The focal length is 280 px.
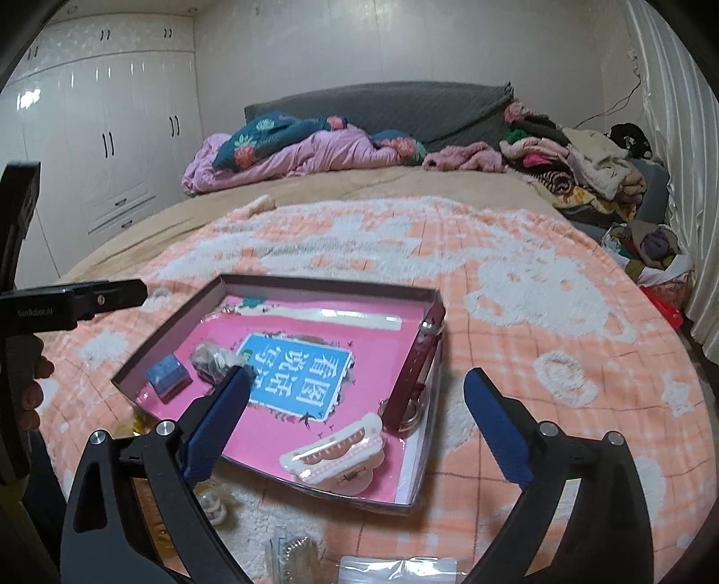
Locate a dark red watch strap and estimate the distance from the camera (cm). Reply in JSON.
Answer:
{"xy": [416, 369], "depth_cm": 19.1}

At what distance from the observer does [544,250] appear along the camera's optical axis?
0.432 meters

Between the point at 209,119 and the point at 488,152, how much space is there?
8.706 feet

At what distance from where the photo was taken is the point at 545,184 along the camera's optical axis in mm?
1123

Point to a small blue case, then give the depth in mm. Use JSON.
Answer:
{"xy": [166, 372], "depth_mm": 223}

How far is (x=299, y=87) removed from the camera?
183.3 cm

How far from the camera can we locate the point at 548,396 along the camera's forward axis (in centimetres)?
19.3

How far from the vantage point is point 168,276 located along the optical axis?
18.66 inches

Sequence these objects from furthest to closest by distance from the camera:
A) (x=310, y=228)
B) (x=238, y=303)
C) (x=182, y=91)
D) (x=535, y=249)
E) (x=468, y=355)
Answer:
(x=182, y=91), (x=310, y=228), (x=535, y=249), (x=238, y=303), (x=468, y=355)

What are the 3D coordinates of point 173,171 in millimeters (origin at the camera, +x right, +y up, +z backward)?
(-1775, 1195, -2037)

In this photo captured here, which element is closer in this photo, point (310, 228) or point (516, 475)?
point (516, 475)

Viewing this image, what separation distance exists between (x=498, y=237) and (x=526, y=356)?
33.3 centimetres

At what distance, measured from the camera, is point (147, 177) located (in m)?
1.759

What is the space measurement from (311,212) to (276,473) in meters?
0.649

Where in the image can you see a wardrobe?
(104, 135)

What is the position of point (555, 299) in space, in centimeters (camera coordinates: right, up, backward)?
(27.3, -0.6, -30.9)

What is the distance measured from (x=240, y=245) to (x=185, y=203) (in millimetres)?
1114

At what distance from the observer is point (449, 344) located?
0.269 meters

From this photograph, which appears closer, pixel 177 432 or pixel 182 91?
pixel 177 432

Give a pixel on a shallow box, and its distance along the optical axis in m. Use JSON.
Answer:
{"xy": [315, 284], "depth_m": 0.336}

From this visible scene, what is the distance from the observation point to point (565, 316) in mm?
277
